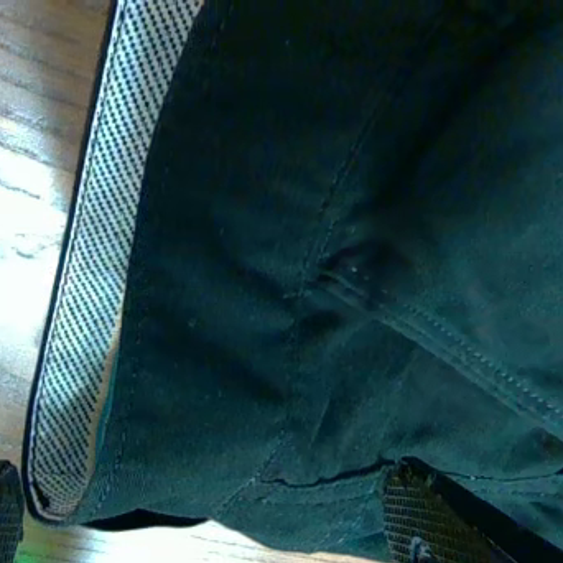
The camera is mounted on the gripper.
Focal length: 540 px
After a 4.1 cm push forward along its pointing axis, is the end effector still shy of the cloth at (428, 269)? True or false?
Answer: True
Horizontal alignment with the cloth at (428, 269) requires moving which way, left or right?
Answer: I'd say right.
